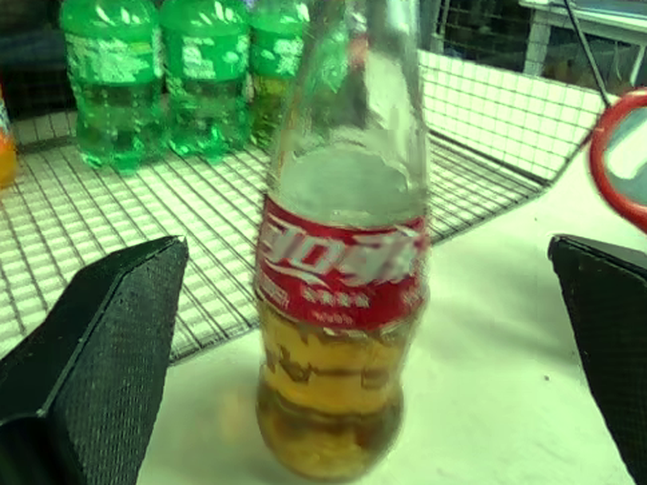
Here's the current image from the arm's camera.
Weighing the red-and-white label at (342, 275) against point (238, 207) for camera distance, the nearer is the red-and-white label at (342, 275).
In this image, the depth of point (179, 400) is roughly 21.8 centimetres.
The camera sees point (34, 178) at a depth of 36.7 centimetres.
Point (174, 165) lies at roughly 40.5 centimetres from the camera.
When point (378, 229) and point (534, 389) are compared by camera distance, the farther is point (534, 389).
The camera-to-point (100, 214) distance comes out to 33.7 centimetres.
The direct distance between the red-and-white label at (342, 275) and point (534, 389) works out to 13.2 centimetres.
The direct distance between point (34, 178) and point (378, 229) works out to 31.5 centimetres.
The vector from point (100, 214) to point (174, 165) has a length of 8.4 centimetres.
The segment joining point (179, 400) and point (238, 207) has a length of 16.1 centimetres.
